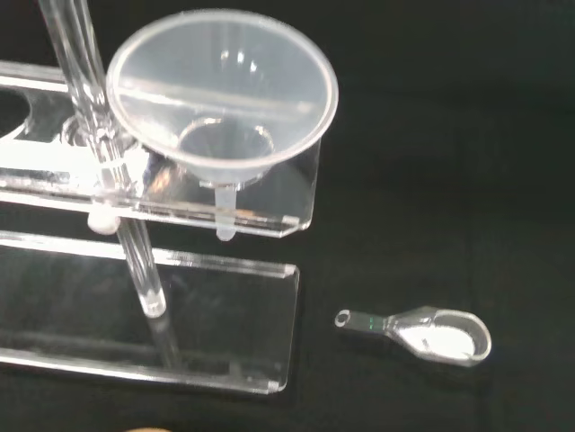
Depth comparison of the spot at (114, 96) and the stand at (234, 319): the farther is the stand at (234, 319).
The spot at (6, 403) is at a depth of 34.7 cm.
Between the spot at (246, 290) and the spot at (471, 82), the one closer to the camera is the spot at (246, 290).
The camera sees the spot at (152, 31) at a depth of 22.9 cm.
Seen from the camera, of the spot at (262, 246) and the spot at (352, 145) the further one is the spot at (352, 145).
